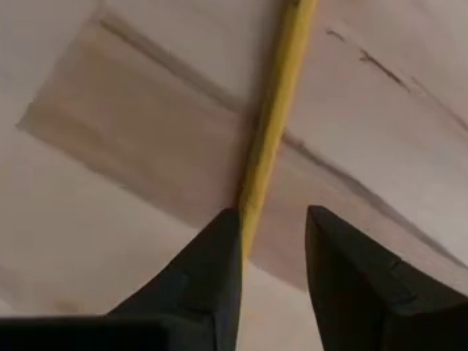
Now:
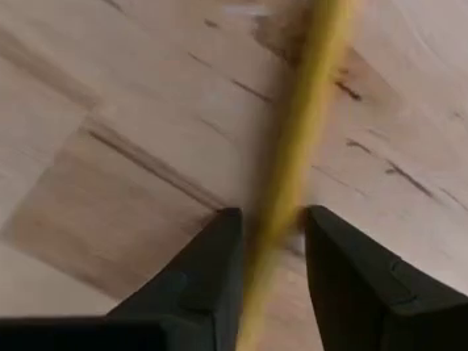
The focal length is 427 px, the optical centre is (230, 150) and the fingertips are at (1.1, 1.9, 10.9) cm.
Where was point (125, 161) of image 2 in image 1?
[133, 51]
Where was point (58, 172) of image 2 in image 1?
[72, 61]
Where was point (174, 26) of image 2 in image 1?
out of view
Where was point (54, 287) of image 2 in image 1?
[71, 179]
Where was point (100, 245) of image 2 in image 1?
[114, 135]
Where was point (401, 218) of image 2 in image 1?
[377, 106]
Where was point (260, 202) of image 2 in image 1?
[261, 100]
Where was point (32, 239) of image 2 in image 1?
[49, 130]
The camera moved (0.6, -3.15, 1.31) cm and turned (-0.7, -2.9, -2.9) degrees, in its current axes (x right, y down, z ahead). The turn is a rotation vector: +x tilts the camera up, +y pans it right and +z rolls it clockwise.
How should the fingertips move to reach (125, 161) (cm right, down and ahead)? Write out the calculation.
Same point in image 1: (133, 51)
Lens distortion: small
Without the rotation = (133, 51) rotated by (0.7, 2.9, 2.9) degrees = (160, 42)
Disparity in y = 42 - 161 = -119 px
Pixels from centre = 42 - 150 = -108 px
Depth = (focal length * move down - pixels from centre * move ahead) / disparity = (427 * (-3.15) - (-108) * 1.31) / (-119) = (-1345.05 - (-141.48)) / (-119) = -1203.57 / (-119) = 10.1 cm
Right of the camera = (x - centre x) * depth / focal length = (125 - 230) * 10.1 / 427 = -2.5 cm
Down from the camera = (y - centre y) * depth / focal length = (161 - 150) * 10.1 / 427 = 0.3 cm
From the fingertips = (right, down, depth) - fingertips = (-2.5, 0.3, 10.1) - (1.1, 1.9, 10.9) = (-3.6, -1.6, -0.8) cm
Between the fingers? maybe
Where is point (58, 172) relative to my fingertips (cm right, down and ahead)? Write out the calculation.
Same point in image 1: (72, 61)
Lens distortion: small
Without the rotation = (72, 61) rotated by (0.7, 2.9, 2.9) degrees = (100, 50)
Disparity in y = 50 - 172 = -122 px
Pixels from centre = 50 - 150 = -100 px
Depth = (focal length * move down - pixels from centre * move ahead) / disparity = (427 * (-3.15) - (-100) * 1.31) / (-122) = (-1345.05 - (-131)) / (-122) = -1214.05 / (-122) = 10.0 cm
Right of the camera = (x - centre x) * depth / focal length = (58 - 230) * 10.0 / 427 = -4.0 cm
Down from the camera = (y - centre y) * depth / focal length = (172 - 150) * 10.0 / 427 = 0.5 cm
From the fingertips = (right, down, depth) - fingertips = (-4.0, 0.5, 10.0) - (1.1, 1.9, 10.9) = (-5.1, -1.4, -0.9) cm
Between the fingers? no
